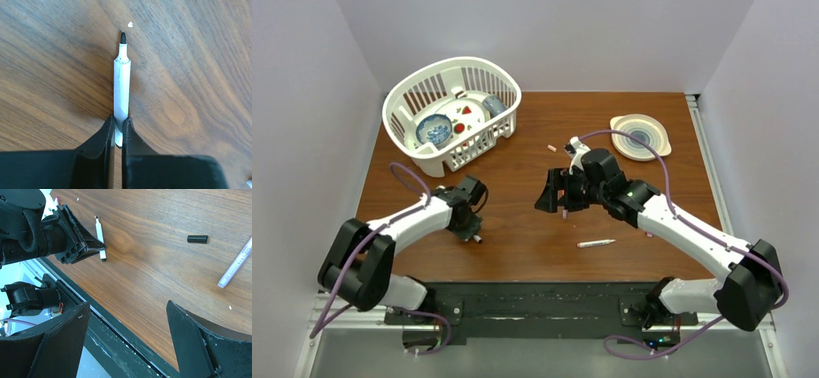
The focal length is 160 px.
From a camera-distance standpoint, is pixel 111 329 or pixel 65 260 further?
pixel 111 329

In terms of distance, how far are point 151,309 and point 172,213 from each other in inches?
7.43

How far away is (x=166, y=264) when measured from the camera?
29.5 centimetres

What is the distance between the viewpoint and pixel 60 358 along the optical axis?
0.284ft

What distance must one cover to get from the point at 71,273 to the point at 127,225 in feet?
0.763

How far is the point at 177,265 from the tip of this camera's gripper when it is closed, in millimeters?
171

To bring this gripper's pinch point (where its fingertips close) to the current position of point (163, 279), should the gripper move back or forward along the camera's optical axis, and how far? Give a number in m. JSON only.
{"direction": "forward", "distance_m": 0.152}

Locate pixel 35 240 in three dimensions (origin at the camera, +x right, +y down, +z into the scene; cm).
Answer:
(-13.5, -6.5, 22.0)

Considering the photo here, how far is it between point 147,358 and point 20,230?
0.327 metres

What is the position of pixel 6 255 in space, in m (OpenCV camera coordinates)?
(-0.171, -0.042, 0.214)

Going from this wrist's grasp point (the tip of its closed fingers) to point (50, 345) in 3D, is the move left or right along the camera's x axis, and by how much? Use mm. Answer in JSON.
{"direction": "left", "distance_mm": 37}

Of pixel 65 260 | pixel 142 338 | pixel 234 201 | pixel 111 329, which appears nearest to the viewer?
pixel 234 201

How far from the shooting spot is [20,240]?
212mm

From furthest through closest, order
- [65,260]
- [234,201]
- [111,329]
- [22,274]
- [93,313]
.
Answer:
[22,274] → [93,313] → [111,329] → [65,260] → [234,201]

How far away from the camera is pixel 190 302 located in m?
0.277

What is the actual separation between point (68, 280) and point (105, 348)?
0.762 ft

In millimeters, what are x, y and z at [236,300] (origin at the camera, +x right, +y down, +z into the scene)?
(167, 23, 237)

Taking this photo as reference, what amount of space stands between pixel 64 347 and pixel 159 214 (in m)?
0.282

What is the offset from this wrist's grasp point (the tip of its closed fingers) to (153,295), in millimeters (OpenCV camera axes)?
(51, 2, 168)

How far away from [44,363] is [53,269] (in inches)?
20.12

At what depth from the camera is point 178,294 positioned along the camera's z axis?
11.32 inches

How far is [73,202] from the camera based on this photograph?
429mm

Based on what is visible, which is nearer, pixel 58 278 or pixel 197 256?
pixel 197 256

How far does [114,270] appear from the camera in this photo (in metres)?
0.368

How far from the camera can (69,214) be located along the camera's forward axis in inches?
11.60

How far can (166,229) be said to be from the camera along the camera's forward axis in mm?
288

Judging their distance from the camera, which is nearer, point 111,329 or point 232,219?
point 232,219
